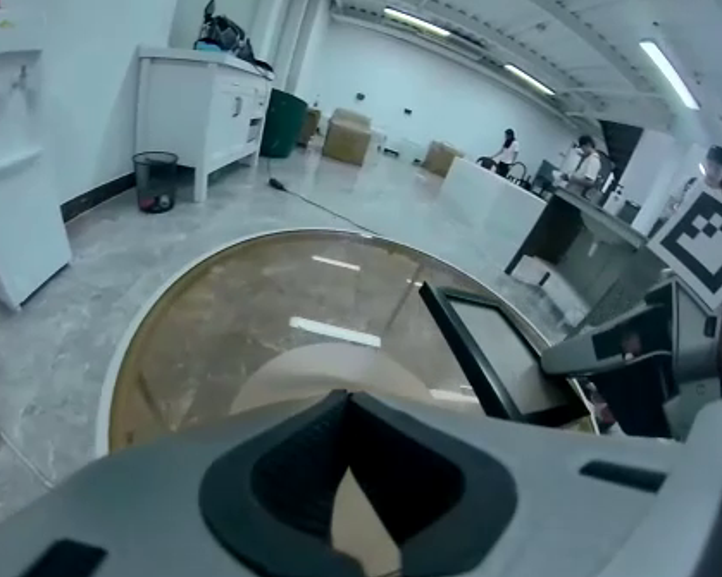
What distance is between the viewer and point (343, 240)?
495 millimetres

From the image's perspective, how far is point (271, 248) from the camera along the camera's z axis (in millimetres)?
391

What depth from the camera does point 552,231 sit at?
5.456 ft

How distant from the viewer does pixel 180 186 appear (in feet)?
4.410

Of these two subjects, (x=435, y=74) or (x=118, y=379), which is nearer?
(x=118, y=379)

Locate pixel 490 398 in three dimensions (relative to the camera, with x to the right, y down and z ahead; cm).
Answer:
(8.2, 7.1, 15.2)

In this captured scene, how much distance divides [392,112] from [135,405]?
6174 millimetres

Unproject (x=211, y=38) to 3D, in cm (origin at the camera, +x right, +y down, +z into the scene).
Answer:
(-78.4, -131.4, 89.6)

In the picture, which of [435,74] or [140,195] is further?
[435,74]

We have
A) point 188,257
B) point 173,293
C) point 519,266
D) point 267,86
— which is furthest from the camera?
point 519,266

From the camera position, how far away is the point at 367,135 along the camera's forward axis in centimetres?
306.5

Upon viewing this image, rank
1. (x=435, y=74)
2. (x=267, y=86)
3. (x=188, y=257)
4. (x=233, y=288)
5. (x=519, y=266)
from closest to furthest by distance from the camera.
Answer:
(x=233, y=288) → (x=188, y=257) → (x=267, y=86) → (x=519, y=266) → (x=435, y=74)

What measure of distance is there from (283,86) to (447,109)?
3.628 metres

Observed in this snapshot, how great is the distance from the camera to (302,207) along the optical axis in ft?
5.383

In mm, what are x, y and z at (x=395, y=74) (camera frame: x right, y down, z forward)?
(768, -4405, 4391)

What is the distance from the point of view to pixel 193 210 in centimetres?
119.6

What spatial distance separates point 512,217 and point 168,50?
317.0 cm

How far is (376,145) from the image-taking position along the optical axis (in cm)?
520.3

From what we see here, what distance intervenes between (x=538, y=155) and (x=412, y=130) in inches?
127.31

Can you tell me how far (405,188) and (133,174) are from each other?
9.036 feet

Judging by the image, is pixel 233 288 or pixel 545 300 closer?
pixel 233 288

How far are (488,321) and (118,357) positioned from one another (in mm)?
337

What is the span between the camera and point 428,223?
2.221 meters
